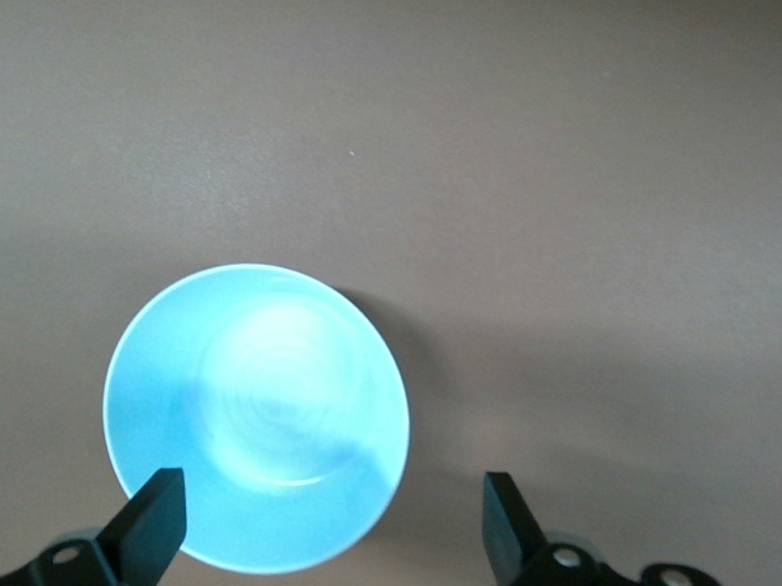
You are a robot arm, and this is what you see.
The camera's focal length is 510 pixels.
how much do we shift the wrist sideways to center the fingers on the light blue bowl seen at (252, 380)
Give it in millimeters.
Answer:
left by 44 millimeters
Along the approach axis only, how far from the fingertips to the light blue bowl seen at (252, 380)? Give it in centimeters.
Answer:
approx. 7.1 centimeters
